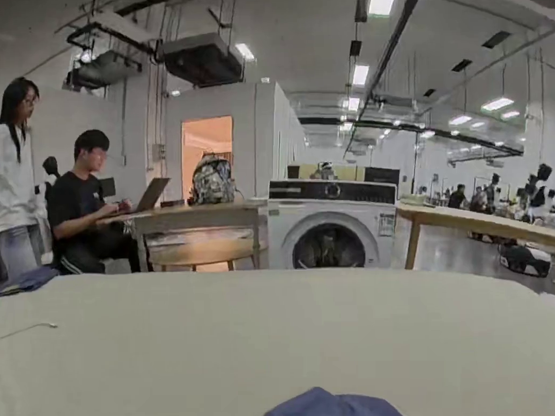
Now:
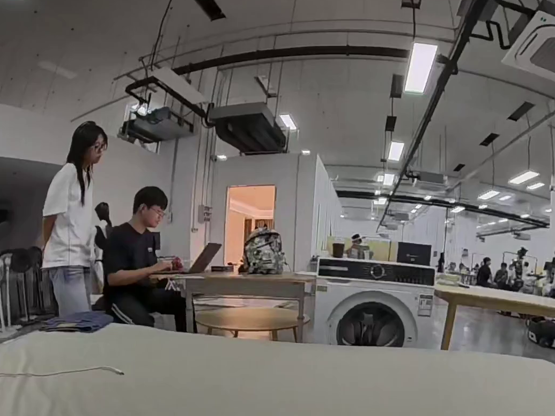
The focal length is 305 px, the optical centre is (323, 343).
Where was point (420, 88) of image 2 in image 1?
[385, 11]
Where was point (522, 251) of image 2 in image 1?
[495, 177]
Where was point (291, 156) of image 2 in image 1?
[249, 85]
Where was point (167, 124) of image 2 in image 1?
[113, 66]
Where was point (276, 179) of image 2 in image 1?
[233, 109]
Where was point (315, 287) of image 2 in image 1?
[267, 211]
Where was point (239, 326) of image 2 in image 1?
[195, 260]
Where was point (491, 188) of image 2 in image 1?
[464, 114]
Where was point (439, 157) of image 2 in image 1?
[408, 81]
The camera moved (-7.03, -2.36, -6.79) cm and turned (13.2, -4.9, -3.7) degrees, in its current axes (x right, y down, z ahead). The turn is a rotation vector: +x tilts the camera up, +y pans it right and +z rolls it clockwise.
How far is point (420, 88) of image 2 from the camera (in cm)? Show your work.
Same point in image 1: (385, 11)
Lens distortion: too large to triangulate
Depth by eye ≈ 313.2 cm
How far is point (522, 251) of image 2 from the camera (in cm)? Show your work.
Same point in image 1: (495, 177)
Lens distortion: too large to triangulate
Depth by eye ≈ 551.3 cm
